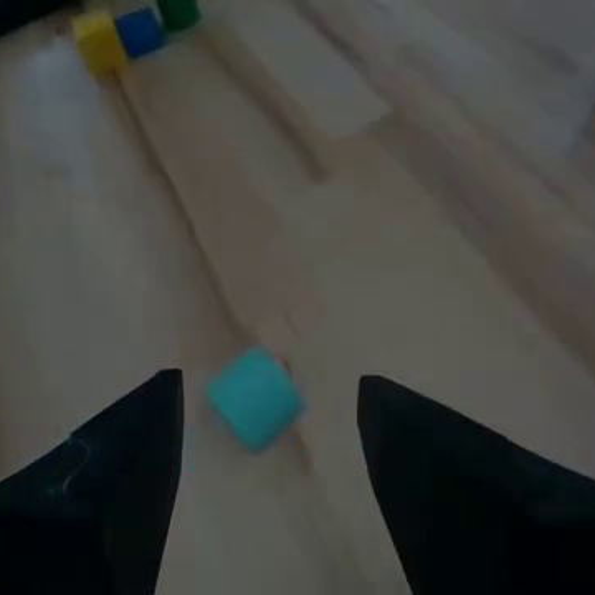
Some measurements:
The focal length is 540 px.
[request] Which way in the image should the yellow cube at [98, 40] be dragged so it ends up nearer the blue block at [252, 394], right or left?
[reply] Right.
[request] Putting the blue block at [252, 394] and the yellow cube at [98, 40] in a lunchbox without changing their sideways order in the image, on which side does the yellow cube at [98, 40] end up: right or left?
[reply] Left.
